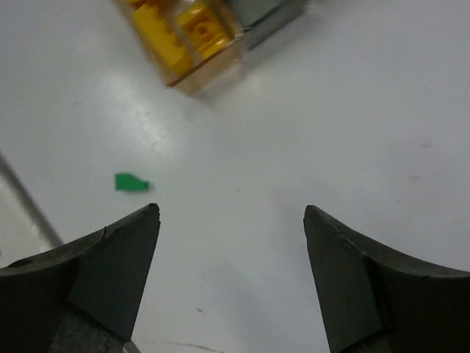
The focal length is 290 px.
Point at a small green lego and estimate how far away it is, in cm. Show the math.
Position in the image: (126, 182)
Opposite edges: (115, 182), (149, 182)
Size in pixels = 149 - 115 = 34 px
Actual size ≈ 3.9 cm
Depth = focal length × actual size / size in pixels = 290 × 3.9 / 34 = 33.3 cm
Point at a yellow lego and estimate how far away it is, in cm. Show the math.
Position in the image: (198, 21)
Opposite edges: (189, 39), (217, 19)
Size in pixels = √((217 - 189)² + (39 - 19)²) = 34 px
Actual size ≈ 3.3 cm
Depth = focal length × actual size / size in pixels = 290 × 3.3 / 34 = 28.1 cm
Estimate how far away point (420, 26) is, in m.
0.303
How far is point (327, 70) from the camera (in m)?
0.311
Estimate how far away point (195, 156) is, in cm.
32.5
